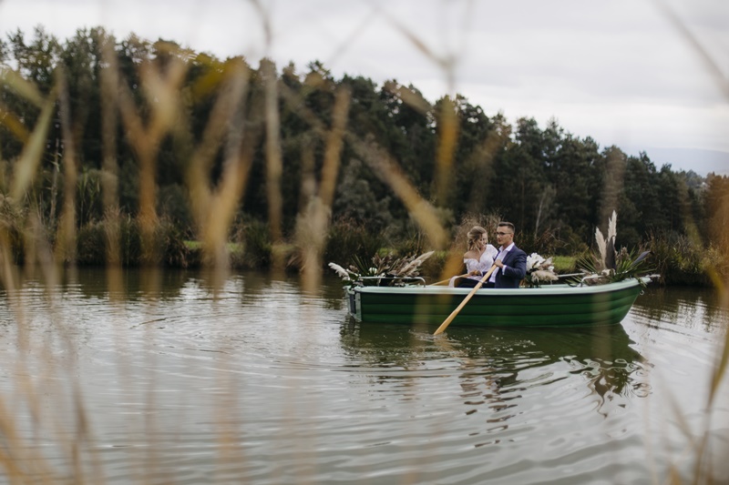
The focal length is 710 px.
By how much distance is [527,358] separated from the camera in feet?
25.6

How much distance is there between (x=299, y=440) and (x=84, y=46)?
0.74 meters

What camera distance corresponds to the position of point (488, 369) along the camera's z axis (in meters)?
7.05

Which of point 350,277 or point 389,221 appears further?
point 389,221

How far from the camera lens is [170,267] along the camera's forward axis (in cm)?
1862

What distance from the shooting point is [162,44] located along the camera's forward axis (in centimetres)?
81

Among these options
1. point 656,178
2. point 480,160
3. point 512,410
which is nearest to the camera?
point 480,160

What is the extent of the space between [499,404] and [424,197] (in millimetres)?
5015

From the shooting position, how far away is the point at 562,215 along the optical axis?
26938 millimetres

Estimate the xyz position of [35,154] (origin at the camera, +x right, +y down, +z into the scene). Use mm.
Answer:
(-399, -107, 861)

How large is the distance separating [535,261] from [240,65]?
978 centimetres

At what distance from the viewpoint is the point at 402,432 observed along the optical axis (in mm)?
4605

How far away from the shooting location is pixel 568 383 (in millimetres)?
6484

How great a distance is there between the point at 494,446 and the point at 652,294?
476 inches

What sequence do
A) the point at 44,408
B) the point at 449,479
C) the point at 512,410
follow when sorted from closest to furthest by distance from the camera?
the point at 449,479 < the point at 44,408 < the point at 512,410

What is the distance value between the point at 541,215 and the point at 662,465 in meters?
25.4

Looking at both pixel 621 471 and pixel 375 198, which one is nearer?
pixel 621 471

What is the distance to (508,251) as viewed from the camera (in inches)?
367

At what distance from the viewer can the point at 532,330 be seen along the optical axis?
977cm

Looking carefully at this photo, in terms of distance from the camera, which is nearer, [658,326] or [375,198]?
[658,326]

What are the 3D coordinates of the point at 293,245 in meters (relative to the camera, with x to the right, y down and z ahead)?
(-0.23, 0.01, 2.35)

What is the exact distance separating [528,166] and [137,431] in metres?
28.5

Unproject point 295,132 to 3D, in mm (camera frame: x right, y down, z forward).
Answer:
(-174, -280, 1798)
